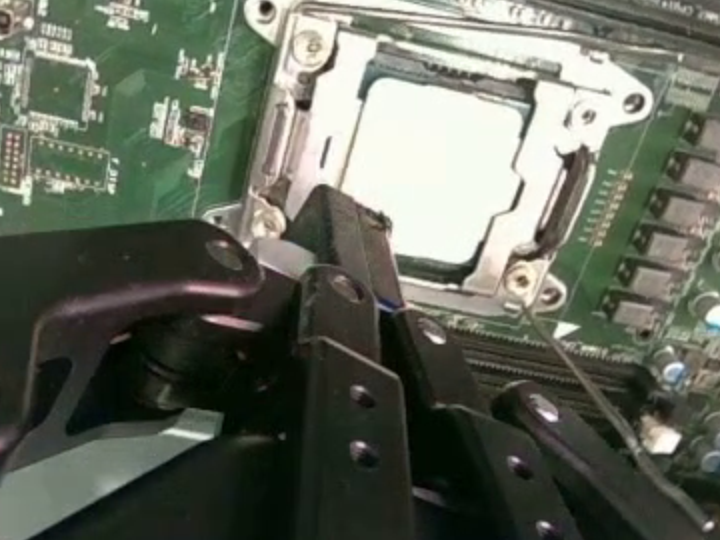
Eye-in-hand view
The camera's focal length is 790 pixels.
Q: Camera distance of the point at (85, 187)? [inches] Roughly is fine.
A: around 8 in
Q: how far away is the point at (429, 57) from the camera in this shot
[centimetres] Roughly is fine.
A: around 19 cm
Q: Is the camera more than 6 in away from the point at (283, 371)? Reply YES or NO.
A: NO
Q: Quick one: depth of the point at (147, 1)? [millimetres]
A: around 184 mm
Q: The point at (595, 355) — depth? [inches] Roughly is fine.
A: around 9 in
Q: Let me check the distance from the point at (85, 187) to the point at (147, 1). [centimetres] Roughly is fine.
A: around 5 cm
